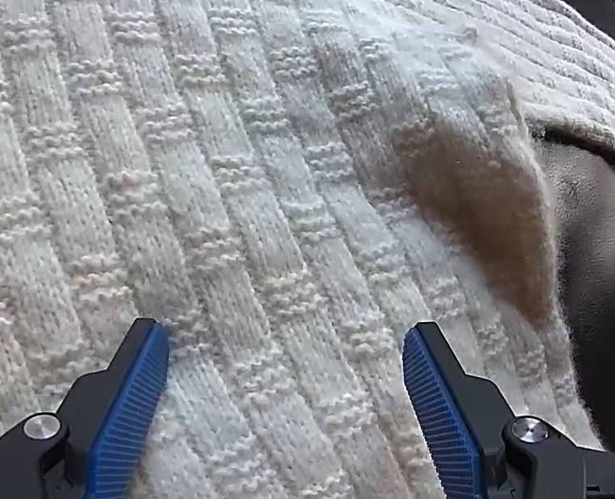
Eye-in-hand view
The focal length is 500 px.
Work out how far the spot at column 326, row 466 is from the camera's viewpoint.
12.7 cm
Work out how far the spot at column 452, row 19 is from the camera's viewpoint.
22.0 cm
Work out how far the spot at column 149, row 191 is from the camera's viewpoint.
12.8 cm
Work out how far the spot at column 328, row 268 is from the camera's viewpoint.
14.7 cm
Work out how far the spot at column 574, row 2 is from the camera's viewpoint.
34.7 cm
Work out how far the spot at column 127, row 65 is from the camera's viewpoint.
13.5 cm
